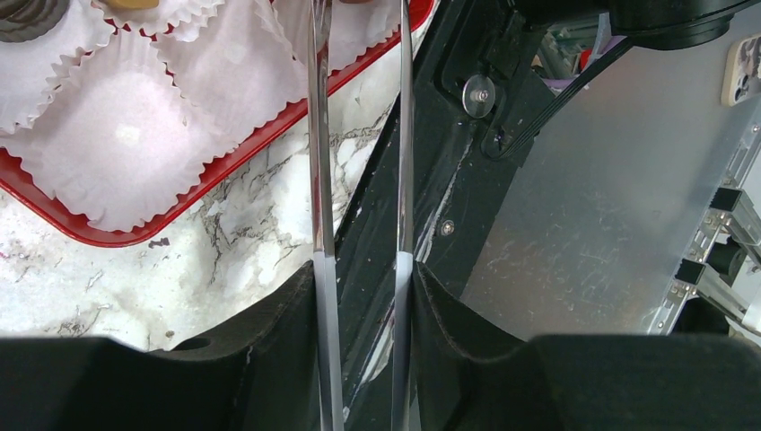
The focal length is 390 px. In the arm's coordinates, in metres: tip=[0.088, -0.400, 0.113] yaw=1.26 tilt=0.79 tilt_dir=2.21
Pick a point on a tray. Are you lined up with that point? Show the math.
Tray: pixel (17, 184)
Where the gripper would land if lowered vertically: (286, 216)
Error right in the image ≈ -0.105 m
Error up in the image ≈ 0.035 m
Image right, in the arm's axes = (cos(yaw), sin(yaw)) = (cos(1.26), sin(1.26)) = (0.306, 0.952)
Image up, in the arm's axes = (-sin(yaw), cos(yaw)) = (-0.952, 0.306)
Move = error right × image right + error up × image up = -0.105 × (0.306, 0.952) + 0.035 × (-0.952, 0.306) = (-0.065, -0.089) m
Goal = tip + move = (0.088, -0.400) + (-0.065, -0.089) = (0.023, -0.489) m
Length of the move = √((-0.065)² + (-0.089)²) = 0.110 m
Lined up (within 0.02 m)? 0.110 ≥ 0.02, so no
